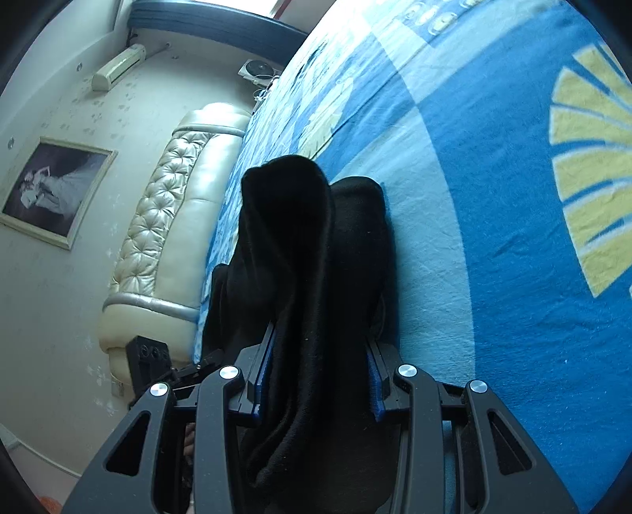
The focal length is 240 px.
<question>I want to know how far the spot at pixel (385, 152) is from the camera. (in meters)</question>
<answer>It's about 0.147 m away.</answer>
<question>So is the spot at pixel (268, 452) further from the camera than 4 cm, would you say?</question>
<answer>yes</answer>
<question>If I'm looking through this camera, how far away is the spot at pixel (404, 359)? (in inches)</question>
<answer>The spot at pixel (404, 359) sits about 3.9 in away.</answer>
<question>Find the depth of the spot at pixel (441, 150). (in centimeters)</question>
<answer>I'd say 10.5 cm.</answer>
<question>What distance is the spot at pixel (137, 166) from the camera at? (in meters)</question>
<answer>Maybe 1.328 m.</answer>
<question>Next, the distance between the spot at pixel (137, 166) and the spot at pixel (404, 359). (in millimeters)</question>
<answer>I'd say 2026 mm.</answer>
